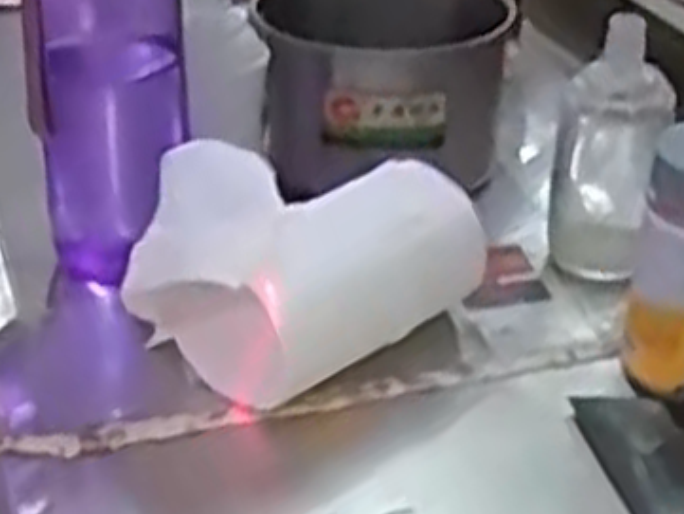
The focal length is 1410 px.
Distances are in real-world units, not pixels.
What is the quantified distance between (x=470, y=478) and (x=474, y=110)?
0.252 metres

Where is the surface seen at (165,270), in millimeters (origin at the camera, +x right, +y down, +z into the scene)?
(-69, 5, 549)

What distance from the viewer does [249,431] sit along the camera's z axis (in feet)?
1.888

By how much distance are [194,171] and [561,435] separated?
195 millimetres

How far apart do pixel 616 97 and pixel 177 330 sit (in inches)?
8.86

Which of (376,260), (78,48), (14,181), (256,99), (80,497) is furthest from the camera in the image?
(14,181)

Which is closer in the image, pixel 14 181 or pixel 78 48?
pixel 78 48

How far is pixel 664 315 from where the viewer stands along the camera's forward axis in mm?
573

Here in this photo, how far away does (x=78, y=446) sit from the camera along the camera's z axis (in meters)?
0.558

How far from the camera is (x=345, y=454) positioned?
1.880 ft

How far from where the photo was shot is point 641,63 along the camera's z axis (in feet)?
2.098

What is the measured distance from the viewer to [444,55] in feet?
2.293

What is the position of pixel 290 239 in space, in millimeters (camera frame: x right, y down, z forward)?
(-21, -7, 588)

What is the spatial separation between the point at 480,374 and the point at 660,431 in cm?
8.4

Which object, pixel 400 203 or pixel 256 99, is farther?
pixel 256 99

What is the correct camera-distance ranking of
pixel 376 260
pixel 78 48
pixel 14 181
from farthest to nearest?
pixel 14 181, pixel 78 48, pixel 376 260

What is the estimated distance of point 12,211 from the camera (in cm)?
127.5

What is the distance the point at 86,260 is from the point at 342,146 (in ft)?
0.482

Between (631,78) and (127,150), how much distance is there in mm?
240

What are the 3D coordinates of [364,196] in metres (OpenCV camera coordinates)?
(0.010, -0.027, 0.626)

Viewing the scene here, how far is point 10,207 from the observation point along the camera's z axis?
1.271 m

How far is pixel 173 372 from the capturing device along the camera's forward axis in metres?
0.638

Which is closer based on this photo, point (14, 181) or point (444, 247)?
point (444, 247)
